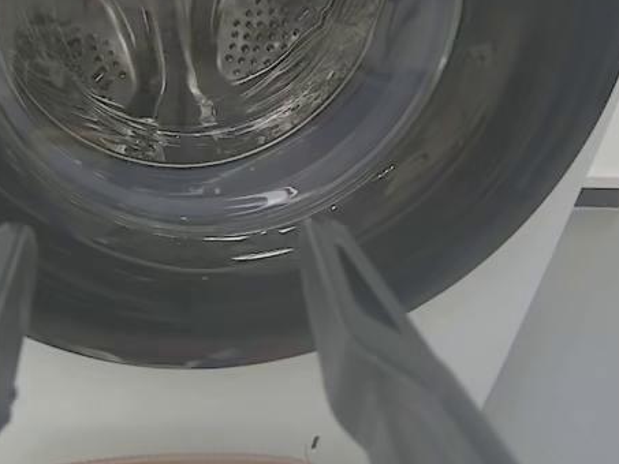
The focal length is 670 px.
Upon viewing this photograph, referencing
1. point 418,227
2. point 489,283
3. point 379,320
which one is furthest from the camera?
point 489,283

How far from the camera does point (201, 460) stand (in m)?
0.525

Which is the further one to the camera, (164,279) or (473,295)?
(473,295)

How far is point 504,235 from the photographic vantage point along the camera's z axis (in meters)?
0.485

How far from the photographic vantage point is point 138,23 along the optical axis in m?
0.428

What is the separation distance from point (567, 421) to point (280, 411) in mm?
437

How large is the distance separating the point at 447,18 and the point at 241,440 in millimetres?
400

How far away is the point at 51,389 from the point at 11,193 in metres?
0.190

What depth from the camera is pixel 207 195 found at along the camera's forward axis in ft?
1.621

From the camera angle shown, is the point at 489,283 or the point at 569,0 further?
the point at 489,283

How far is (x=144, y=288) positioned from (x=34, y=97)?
15.0cm

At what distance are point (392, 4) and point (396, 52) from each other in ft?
0.107

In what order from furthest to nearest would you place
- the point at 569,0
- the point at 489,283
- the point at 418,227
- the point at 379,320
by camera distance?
the point at 489,283
the point at 418,227
the point at 569,0
the point at 379,320

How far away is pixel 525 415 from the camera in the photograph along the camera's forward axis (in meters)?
0.874

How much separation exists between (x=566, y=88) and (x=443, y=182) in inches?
3.66

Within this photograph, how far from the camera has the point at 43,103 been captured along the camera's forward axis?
16.74 inches

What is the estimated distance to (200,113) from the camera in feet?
1.572

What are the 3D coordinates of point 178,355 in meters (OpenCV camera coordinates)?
(-0.095, 0.089, 0.478)

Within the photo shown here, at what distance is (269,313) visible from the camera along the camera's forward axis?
478 millimetres

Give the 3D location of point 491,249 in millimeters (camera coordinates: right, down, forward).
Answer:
(121, 11, 489)

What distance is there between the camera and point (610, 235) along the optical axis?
4.274 ft

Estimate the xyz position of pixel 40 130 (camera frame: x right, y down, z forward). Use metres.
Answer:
(-0.183, -0.069, 0.430)

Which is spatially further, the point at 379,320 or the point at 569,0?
the point at 569,0
